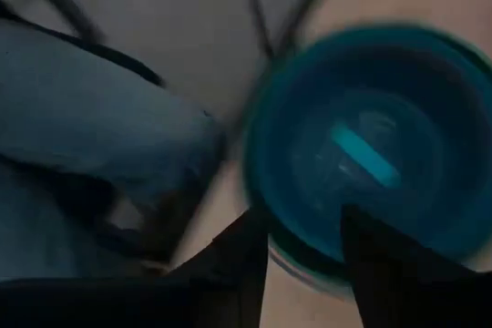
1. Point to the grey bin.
I can't see the grey bin here.
